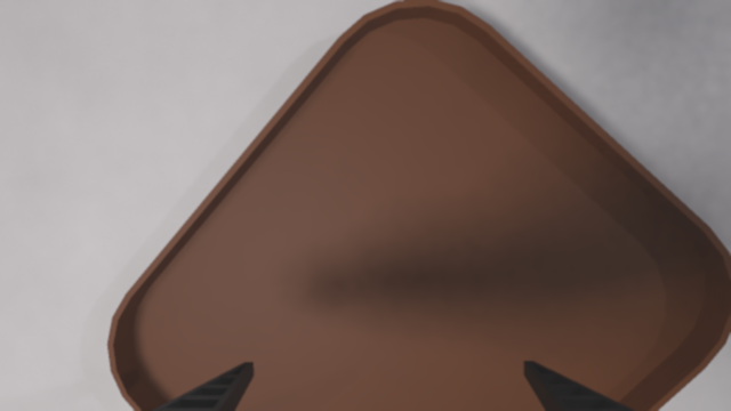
To aim at the tray at column 427, row 244, where should the TCP go, across and up or down?
[a] 2.0 cm right / 3.5 cm down
[b] 2.0 cm right / 3.5 cm up
-> [b] 2.0 cm right / 3.5 cm up
From the wrist camera view, how far is the surface at column 615, row 128 from the fingertips?
[a] 3.5 cm
[b] 7.1 cm
[c] 14.5 cm
[d] 1.7 cm
-> [c] 14.5 cm
Tell me if the surface at column 324, row 204 is further right than the fingers.
[a] Yes
[b] No
-> [b] No
Robot, how far are your fingertips from the surface at column 33, row 380?
[a] 4.3 cm
[b] 20.0 cm
[c] 9.2 cm
[d] 43.1 cm
-> [b] 20.0 cm
How much farther forward along the tool axis is the tray at column 427, row 244 than the fingertips?
[a] 5.0 cm
[b] 2.5 cm
[c] 10.0 cm
-> [a] 5.0 cm
